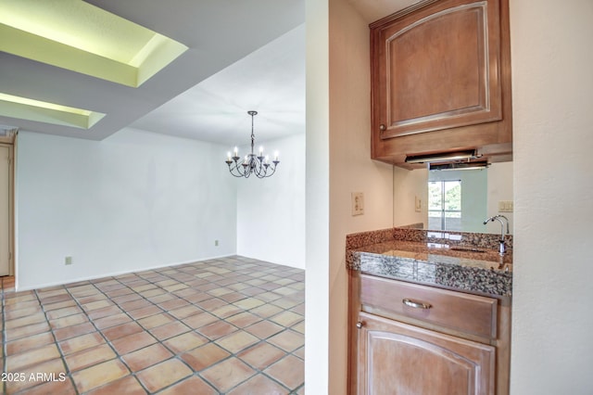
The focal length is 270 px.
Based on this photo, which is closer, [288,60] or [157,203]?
[288,60]

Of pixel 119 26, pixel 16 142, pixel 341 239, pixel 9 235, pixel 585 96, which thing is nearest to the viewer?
pixel 585 96

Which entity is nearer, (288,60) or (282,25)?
(282,25)

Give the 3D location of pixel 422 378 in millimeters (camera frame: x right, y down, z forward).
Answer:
(526, 759, 1120)

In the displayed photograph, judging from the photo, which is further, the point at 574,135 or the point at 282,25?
the point at 282,25

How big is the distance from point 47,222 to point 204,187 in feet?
7.98

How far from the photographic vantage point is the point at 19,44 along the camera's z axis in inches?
69.4

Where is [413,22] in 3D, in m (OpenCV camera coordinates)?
(0.60, -0.90, 1.38)

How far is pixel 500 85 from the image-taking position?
44.8 inches

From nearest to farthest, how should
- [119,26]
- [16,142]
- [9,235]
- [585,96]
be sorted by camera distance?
[585,96], [119,26], [16,142], [9,235]

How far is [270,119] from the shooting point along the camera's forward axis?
388 cm

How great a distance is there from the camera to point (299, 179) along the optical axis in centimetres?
484

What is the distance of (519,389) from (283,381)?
4.59 feet

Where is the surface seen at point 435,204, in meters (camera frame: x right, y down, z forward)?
(0.88, 0.04, 1.70)

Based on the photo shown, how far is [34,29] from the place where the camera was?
1854 mm

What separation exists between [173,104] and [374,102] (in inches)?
106

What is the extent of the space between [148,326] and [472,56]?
10.6 feet

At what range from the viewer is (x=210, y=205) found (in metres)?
5.62

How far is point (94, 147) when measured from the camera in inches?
167

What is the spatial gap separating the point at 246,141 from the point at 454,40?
4417 millimetres

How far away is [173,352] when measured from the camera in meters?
2.16

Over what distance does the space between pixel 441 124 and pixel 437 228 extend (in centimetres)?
70

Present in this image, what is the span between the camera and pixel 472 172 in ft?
5.07
